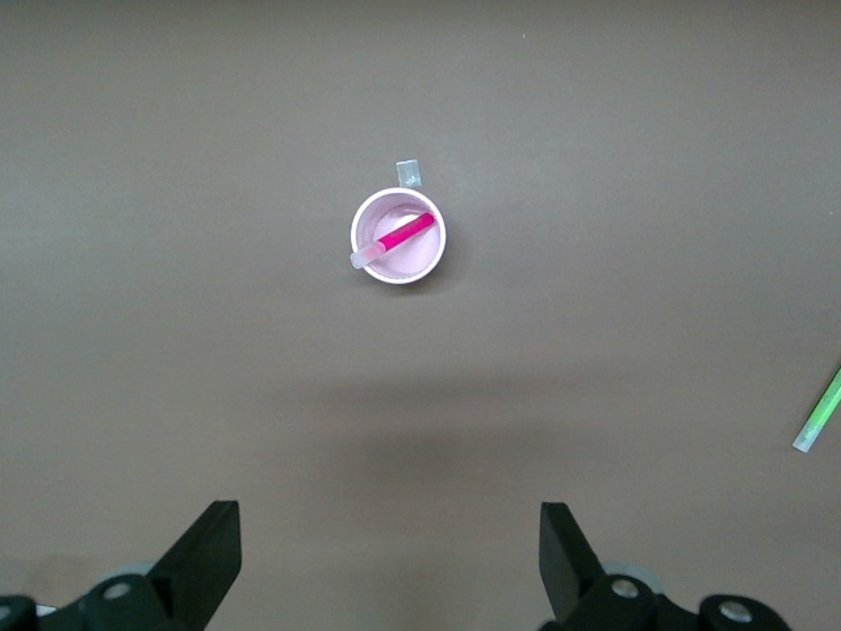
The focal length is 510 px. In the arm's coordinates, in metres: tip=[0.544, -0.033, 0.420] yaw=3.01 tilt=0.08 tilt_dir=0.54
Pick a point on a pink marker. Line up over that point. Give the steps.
Pink marker: pixel (365, 255)
Going straight down, the gripper lands at: (438, 324)
Error right in the image: about -0.064 m
Error up in the image: about 0.081 m
Image right, in the arm's axes = (cos(yaw), sin(yaw)) = (cos(3.01), sin(3.01)) = (-0.991, 0.131)
Image up, in the arm's axes = (-sin(yaw), cos(yaw)) = (-0.131, -0.991)
Move = error right * image right + error up * image up = -0.064 * (-0.991, 0.131) + 0.081 * (-0.131, -0.991) = (0.053, -0.089) m
Goal = tip + move = (0.544, -0.033) + (0.053, -0.089) = (0.597, -0.122) m
Length of the move = sqrt(0.053^2 + (-0.089)^2) = 0.104 m
Lined up already (within 0.02 m)? 0.104 >= 0.02, so no
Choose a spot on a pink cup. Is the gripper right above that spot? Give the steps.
Pink cup: pixel (389, 209)
Going straight down, the gripper lands at: (438, 324)
Error right in the image: about -0.050 m
Error up in the image: about 0.130 m
Image right, in the arm's axes = (cos(yaw), sin(yaw)) = (cos(3.01), sin(3.01)) = (-0.991, 0.131)
Image up, in the arm's axes = (-sin(yaw), cos(yaw)) = (-0.131, -0.991)
Move = error right * image right + error up * image up = -0.050 * (-0.991, 0.131) + 0.130 * (-0.131, -0.991) = (0.033, -0.135) m
Goal = tip + move = (0.544, -0.033) + (0.033, -0.135) = (0.577, -0.168) m
Length of the move = sqrt(0.033^2 + (-0.135)^2) = 0.139 m
Lined up (within 0.02 m)? 0.139 >= 0.02, so no
